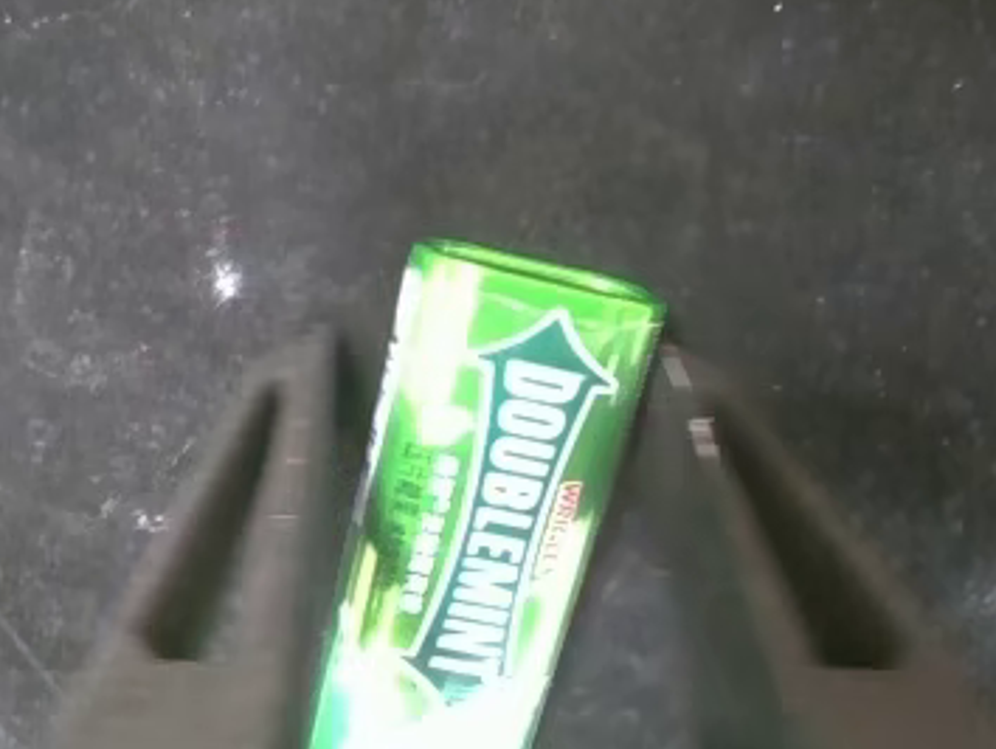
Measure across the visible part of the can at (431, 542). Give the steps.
Physical size ≈ 3.1 cm
Edge pixels: (349, 519), (579, 585)
Size in the image = √((579 - 349)² + (585 - 519)²) = 239 px
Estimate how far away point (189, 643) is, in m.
0.09
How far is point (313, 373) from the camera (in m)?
0.11
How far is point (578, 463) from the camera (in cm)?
11.1
